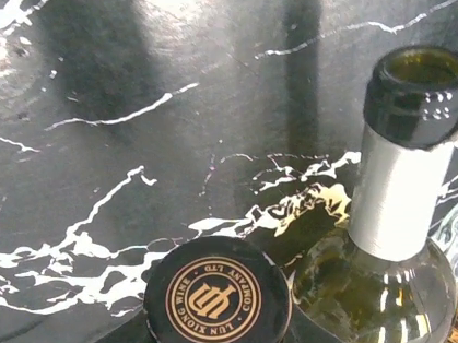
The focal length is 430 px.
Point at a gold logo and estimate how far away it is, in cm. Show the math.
Location: (212, 297)
Endpoints: (166, 300), (260, 300)
Apparent size = 260 - 166 = 94 px
Physical size ≈ 2.1 cm
Depth = focal length · physical size / apparent size = 430 · 2.1 / 94 = 9.6 cm
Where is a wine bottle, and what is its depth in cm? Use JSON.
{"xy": [375, 282], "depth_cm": 17.2}
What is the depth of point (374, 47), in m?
0.163
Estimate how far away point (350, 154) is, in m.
0.200
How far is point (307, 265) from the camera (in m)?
0.201
